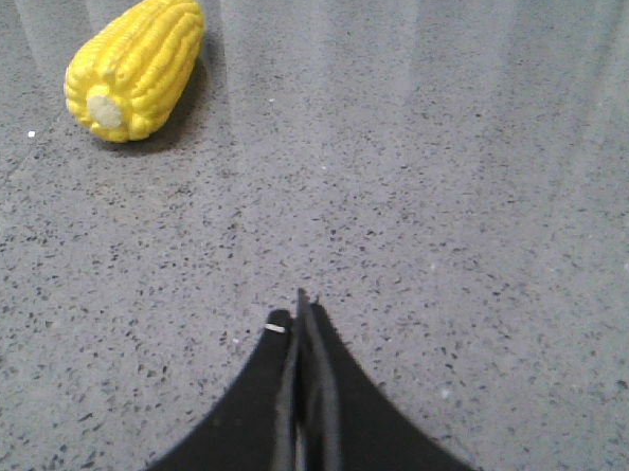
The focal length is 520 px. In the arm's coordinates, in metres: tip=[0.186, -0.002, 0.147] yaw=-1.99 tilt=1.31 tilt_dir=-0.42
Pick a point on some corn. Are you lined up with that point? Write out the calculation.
Corn: at (127, 76)
Going straight down, the gripper lands at: (309, 448)
Gap right in the image ≈ -0.077 m
Gap up in the image ≈ 0.155 m
Image right, in the arm's axes = (cos(yaw), sin(yaw)) = (cos(-1.99), sin(-1.99)) = (-0.407, -0.913)
Image up, in the arm's axes = (-sin(yaw), cos(yaw)) = (0.913, -0.407)
Move = gap right × image right + gap up × image up = -0.077 × (-0.407, -0.913) + 0.155 × (0.913, -0.407) = (0.173, 0.007) m
New position = tip + move = (0.186, -0.002) + (0.173, 0.007) = (0.359, 0.005) m
Length of the move = √(0.173² + 0.007²) = 0.173 m
Lined up (within 0.02 m)? 0.173 ≥ 0.02, so no
